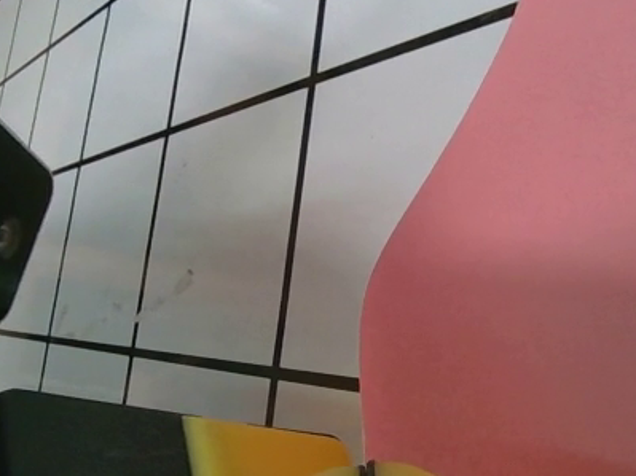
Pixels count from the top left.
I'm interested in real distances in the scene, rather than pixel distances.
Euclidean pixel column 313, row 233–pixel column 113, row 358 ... 13.7 cm
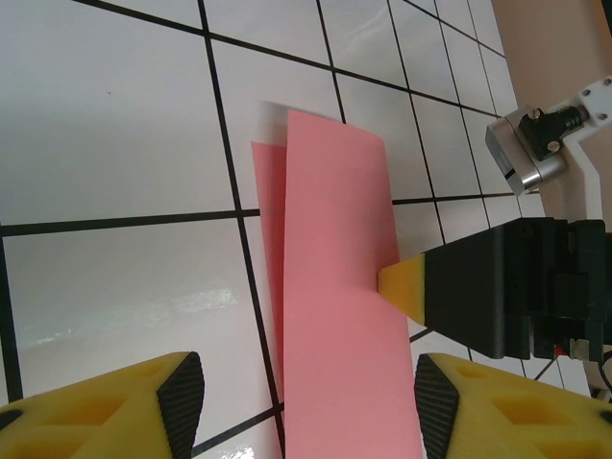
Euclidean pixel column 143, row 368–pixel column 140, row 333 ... 8.1 cm
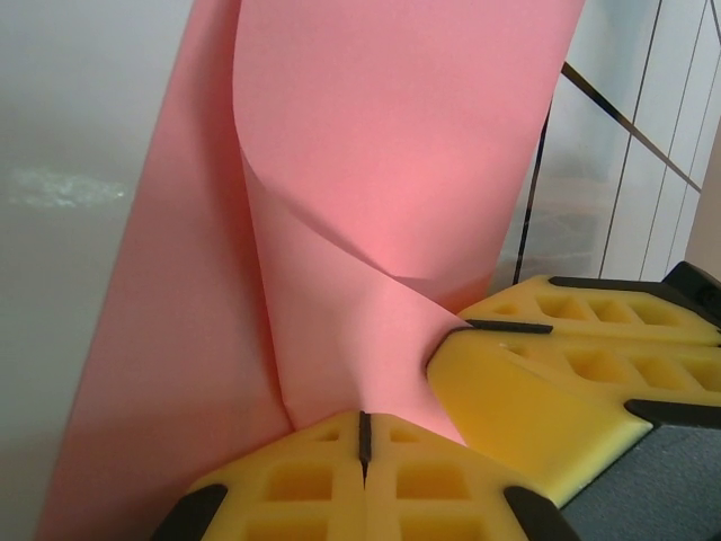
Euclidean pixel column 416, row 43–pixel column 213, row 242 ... 5.6 cm
